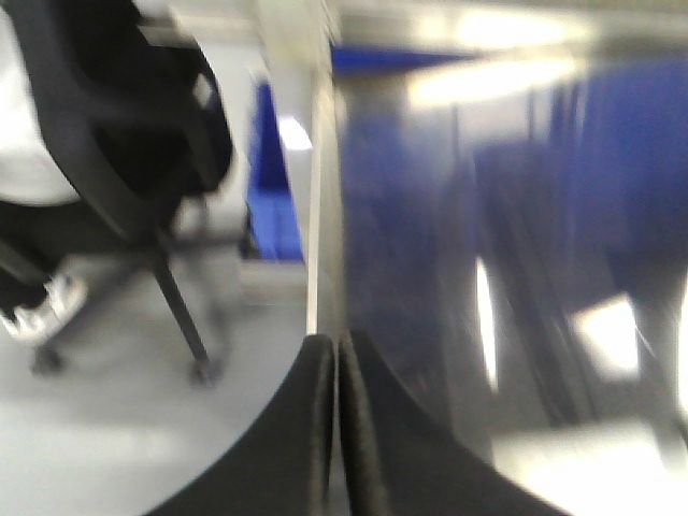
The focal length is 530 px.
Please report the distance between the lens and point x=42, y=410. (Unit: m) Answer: 1.191
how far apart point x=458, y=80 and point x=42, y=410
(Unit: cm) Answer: 115.2
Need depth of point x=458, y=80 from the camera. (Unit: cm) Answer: 51.6
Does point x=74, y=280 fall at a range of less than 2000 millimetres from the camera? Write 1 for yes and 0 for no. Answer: 1
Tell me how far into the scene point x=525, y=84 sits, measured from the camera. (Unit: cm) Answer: 50.5
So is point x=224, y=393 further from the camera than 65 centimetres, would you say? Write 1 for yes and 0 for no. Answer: 1
